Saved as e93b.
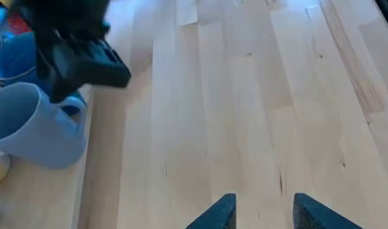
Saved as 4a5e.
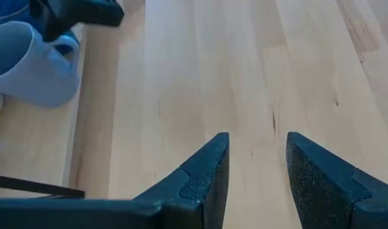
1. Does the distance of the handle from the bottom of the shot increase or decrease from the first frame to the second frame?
Increase
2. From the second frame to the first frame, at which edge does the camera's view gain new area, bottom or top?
Top
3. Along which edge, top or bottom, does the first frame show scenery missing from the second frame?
Top
